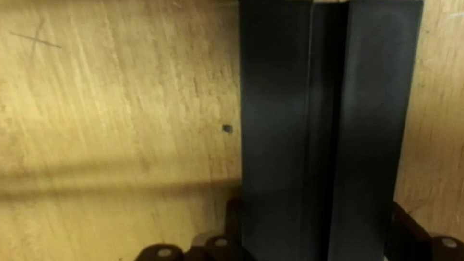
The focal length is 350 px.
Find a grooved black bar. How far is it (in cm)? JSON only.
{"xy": [383, 18], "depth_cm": 12.3}
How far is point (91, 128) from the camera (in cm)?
15.4
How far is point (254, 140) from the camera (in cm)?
13.8
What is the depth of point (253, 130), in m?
0.136
